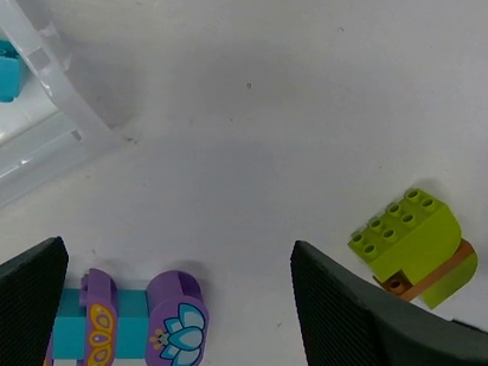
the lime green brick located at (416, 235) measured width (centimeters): 6.2
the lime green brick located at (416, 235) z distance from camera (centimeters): 29.9
